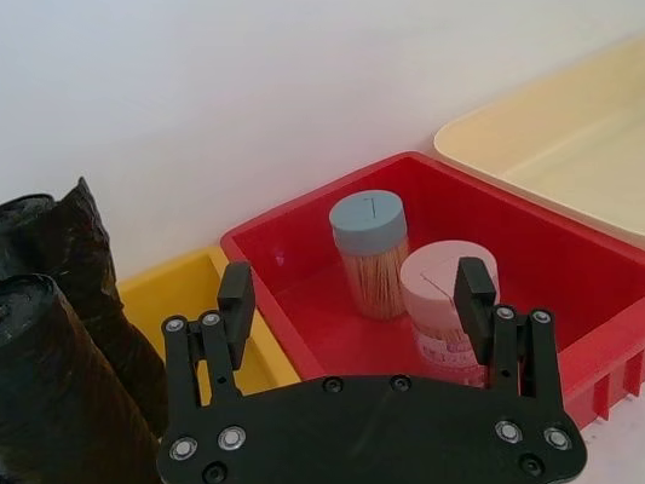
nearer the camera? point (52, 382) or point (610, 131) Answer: point (52, 382)
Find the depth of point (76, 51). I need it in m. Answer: 0.291
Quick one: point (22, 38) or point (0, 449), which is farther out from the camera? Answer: point (22, 38)
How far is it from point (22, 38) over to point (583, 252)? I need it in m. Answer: 0.343
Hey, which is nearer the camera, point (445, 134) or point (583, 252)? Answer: point (583, 252)
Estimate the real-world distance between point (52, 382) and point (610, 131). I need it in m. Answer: 0.535
